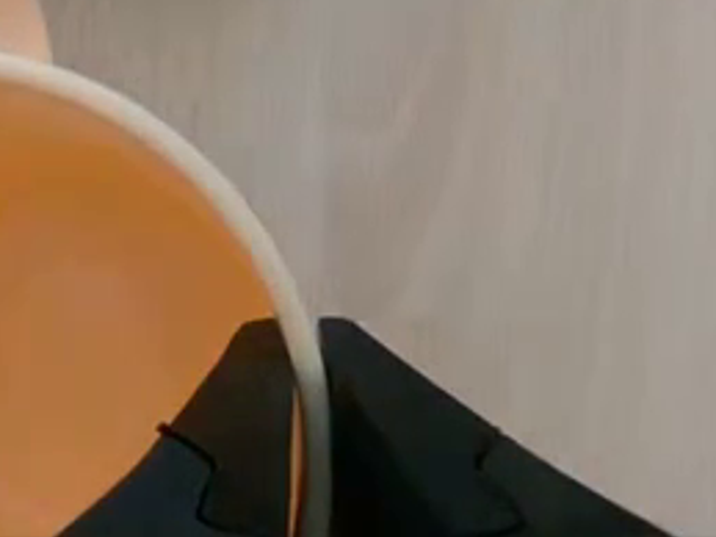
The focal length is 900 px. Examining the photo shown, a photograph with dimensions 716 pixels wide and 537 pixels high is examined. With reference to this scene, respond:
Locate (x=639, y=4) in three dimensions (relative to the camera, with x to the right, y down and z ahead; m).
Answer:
(0.064, -0.061, 0.217)

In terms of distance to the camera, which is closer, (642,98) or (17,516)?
(17,516)

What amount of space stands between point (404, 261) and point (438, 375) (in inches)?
1.01

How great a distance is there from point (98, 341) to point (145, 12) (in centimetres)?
9.6

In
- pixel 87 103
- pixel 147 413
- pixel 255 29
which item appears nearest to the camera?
pixel 87 103

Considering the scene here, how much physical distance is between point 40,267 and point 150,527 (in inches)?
3.19

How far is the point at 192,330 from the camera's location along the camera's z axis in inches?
5.14

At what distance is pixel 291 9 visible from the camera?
206 mm

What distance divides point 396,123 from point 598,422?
0.259 feet

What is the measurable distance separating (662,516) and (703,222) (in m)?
0.066

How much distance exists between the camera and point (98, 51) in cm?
19.9

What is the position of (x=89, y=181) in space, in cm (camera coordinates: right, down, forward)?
(-3.5, -1.1, 11.7)

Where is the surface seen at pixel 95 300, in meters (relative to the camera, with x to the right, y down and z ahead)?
(-0.039, 0.005, 0.135)

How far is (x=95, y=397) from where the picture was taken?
136 millimetres

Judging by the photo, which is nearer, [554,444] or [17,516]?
[17,516]

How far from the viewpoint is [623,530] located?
0.066 metres

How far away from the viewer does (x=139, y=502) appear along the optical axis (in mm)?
65

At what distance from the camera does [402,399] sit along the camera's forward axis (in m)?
0.087

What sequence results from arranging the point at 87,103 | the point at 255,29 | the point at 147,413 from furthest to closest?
the point at 255,29, the point at 147,413, the point at 87,103

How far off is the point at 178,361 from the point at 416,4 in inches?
4.45

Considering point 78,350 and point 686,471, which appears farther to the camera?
point 686,471

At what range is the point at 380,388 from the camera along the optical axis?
0.089 metres

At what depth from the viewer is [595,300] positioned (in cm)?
21.4
